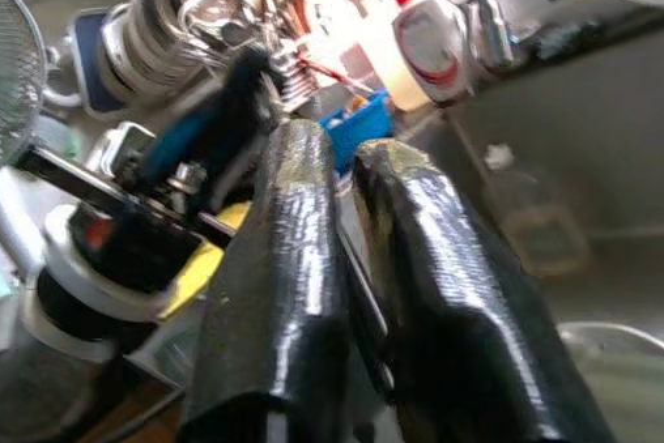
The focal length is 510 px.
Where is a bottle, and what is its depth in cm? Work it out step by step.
Position in the image: (541, 230)
Endpoints: (494, 145), (565, 273)
Apparent size = √((565 - 494)² + (273 - 145)²) = 146 px
True size ≈ 17.9 cm
Distance from the camera = focal length · true size / apparent size = 510 · 17.9 / 146 = 62.5 cm
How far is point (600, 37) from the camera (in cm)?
52.0
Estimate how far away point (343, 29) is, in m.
0.834
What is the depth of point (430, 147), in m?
0.663
